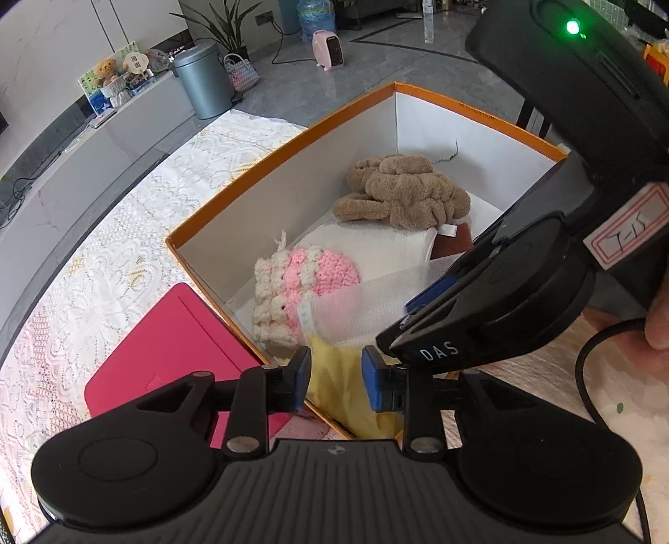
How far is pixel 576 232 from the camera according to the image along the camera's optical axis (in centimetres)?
6.4

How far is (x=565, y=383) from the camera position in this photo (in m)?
0.205

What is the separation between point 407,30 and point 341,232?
2.566 m

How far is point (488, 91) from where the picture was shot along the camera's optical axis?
4.011 feet

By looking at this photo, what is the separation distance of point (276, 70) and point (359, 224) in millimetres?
1878

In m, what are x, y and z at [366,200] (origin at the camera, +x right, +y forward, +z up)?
(0.027, 0.267, 0.071)

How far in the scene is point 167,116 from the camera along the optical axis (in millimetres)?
1316

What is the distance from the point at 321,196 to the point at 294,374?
23.9cm

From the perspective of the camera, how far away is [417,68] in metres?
1.405

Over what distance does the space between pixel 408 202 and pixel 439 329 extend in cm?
16.5

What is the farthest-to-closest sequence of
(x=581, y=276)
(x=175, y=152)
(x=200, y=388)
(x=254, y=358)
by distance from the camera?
(x=175, y=152) > (x=254, y=358) > (x=200, y=388) > (x=581, y=276)

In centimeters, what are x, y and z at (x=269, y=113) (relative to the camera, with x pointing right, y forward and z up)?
(-32.0, 130.7, 79.7)

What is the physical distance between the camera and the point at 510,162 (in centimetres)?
26.3

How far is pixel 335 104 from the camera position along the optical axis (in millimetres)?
1261

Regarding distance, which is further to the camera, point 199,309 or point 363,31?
point 363,31

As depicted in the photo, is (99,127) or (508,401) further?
(99,127)

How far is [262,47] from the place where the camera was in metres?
1.730
